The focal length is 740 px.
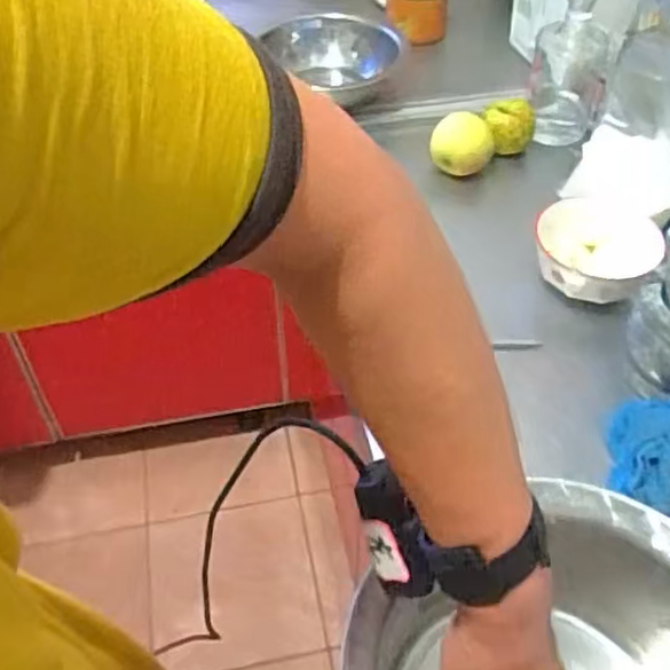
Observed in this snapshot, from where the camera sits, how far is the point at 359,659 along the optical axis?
417 millimetres

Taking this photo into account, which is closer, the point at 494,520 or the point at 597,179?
the point at 494,520

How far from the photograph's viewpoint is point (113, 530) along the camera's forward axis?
1.419 m

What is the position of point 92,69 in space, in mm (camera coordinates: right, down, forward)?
(-62, -68, 186)

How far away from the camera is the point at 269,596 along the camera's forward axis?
4.434ft

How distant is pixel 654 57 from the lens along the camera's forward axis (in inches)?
30.53

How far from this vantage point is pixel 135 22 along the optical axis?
0.195 meters

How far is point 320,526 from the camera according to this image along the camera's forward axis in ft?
4.626

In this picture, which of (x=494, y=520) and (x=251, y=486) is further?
(x=251, y=486)

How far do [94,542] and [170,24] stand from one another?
4.443 feet

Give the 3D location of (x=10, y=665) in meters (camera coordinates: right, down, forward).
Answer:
(-0.117, 0.118, 0.274)

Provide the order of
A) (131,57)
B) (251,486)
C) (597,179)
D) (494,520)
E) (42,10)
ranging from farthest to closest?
1. (251,486)
2. (597,179)
3. (494,520)
4. (131,57)
5. (42,10)

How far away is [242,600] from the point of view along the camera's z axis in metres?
1.347

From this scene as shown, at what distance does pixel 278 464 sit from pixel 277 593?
0.238 metres

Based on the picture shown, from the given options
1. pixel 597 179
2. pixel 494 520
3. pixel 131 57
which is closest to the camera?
pixel 131 57

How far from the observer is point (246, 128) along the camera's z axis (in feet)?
0.745

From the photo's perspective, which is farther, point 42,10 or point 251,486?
point 251,486

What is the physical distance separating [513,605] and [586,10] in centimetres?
71.3

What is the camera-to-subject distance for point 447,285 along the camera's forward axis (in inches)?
11.69

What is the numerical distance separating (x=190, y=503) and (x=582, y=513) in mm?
1072

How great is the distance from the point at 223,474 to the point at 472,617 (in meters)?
1.126

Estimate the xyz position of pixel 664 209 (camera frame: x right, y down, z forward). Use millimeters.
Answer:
(345, -133, 772)

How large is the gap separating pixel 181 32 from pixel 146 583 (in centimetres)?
132.8
